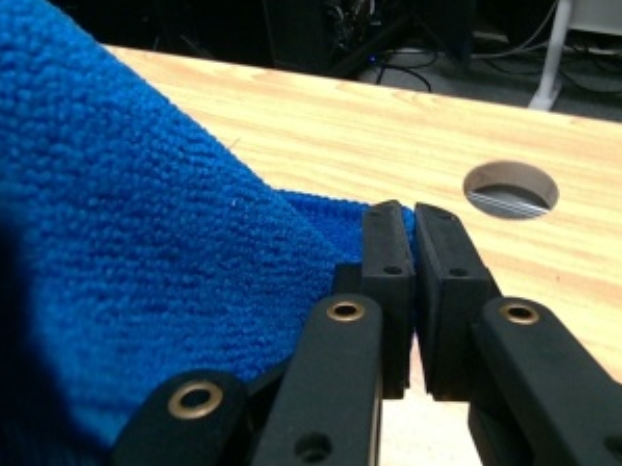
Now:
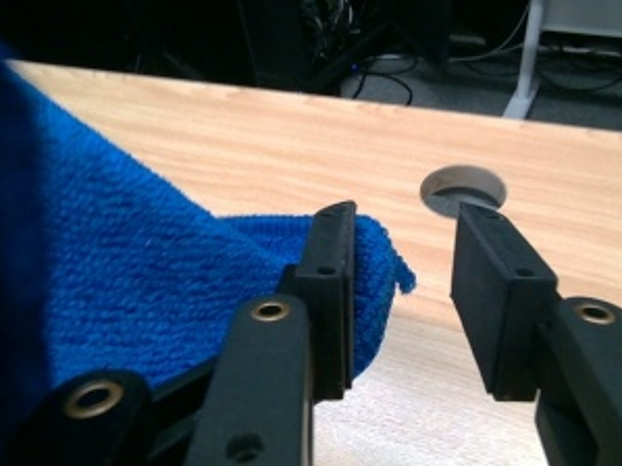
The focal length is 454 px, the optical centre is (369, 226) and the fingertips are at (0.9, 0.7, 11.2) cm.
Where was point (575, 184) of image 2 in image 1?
out of view
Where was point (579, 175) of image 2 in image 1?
out of view
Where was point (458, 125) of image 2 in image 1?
[502, 118]
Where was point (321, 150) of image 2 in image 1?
[354, 138]
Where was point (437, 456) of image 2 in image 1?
out of view
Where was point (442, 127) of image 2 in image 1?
[484, 120]
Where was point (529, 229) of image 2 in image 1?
[583, 233]
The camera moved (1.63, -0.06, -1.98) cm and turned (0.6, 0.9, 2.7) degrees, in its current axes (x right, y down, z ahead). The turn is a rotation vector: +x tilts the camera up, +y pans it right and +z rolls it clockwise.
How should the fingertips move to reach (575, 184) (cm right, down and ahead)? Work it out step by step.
In image 1: out of view, so can't triangulate
Depth by eye ≈ 26.1 cm
Right of the camera = (x - centre x) · depth / focal length = (575 - 369) · 26.1 / 454 = 11.8 cm
Down from the camera = (y - centre y) · depth / focal length = (184 - 226) · 26.1 / 454 = -2.4 cm
Offset = (right, down, depth) - fingertips = (11.8, -2.4, 26.1) - (0.9, 0.7, 11.2) = (10.9, -3.1, 14.9) cm
If I closed now, would that point be between the fingertips? no
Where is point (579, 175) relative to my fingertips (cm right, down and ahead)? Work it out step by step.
In image 1: out of view, so can't triangulate
Depth by eye ≈ 26.7 cm
Right of the camera = (x - centre x) · depth / focal length = (579 - 369) · 26.7 / 454 = 12.4 cm
Down from the camera = (y - centre y) · depth / focal length = (175 - 226) · 26.7 / 454 = -3.0 cm
Offset = (right, down, depth) - fingertips = (12.4, -3.0, 26.7) - (0.9, 0.7, 11.2) = (11.5, -3.7, 15.5) cm
If I closed now, would that point be between the fingertips? no
